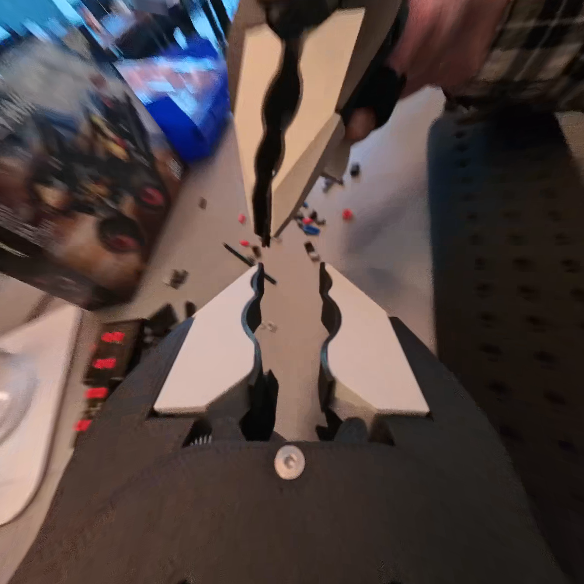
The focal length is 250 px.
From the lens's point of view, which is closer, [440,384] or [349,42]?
[440,384]

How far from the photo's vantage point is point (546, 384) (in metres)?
0.13

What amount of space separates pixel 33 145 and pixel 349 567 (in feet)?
1.15

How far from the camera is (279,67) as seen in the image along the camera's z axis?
121 mm

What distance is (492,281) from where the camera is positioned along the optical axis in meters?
0.17

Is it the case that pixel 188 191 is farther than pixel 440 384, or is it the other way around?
pixel 188 191

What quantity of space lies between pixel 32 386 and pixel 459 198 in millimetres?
480

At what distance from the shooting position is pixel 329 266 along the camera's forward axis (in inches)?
4.97

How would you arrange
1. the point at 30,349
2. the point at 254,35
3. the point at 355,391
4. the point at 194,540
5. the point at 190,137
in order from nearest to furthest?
the point at 194,540
the point at 355,391
the point at 254,35
the point at 30,349
the point at 190,137

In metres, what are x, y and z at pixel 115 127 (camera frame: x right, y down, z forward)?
(-0.215, -0.201, 0.298)

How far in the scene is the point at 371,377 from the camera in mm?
71

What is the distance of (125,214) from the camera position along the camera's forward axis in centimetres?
30.2

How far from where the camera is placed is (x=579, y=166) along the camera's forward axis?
0.20 metres

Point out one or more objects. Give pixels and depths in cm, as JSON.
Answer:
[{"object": "dark perforated chair", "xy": [505, 284], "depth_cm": 16.2}]

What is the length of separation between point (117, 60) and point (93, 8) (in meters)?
1.48

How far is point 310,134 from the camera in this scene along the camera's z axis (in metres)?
0.12

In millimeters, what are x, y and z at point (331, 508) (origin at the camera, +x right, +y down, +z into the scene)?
(7, 38, 43)

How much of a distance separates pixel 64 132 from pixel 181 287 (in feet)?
0.62
